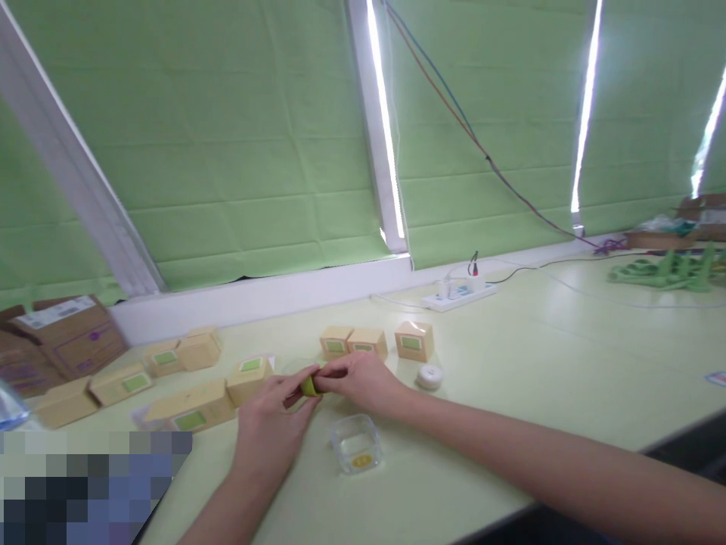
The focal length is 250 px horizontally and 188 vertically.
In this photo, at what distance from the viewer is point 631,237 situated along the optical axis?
103.4cm

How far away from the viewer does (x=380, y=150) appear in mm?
766

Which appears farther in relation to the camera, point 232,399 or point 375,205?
point 375,205

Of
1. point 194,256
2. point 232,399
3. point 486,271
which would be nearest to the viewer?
point 232,399

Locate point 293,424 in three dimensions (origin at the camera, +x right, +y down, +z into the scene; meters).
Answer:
(-0.074, 0.215, 0.256)

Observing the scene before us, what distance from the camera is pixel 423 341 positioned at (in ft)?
1.305

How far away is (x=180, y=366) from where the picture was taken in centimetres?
47.5

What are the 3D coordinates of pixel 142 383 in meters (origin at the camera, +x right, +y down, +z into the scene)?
(-0.402, 0.269, 0.433)

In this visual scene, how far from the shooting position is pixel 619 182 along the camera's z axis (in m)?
0.967

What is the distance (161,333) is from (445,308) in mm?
776

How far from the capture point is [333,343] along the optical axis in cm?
42.5

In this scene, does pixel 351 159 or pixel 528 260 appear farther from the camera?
pixel 528 260

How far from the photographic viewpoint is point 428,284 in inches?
32.59

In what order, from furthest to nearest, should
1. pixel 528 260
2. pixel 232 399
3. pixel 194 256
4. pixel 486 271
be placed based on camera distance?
pixel 528 260 > pixel 194 256 > pixel 486 271 > pixel 232 399

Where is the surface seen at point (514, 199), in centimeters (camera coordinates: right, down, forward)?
(51.8, -33.1, 87.0)

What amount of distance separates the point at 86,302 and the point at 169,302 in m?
0.165

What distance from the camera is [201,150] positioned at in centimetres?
65.4

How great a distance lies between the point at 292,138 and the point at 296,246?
40.5cm

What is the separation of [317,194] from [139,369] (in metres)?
0.704

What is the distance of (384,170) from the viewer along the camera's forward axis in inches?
30.92

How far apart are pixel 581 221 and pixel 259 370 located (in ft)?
4.358

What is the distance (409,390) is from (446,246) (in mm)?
640
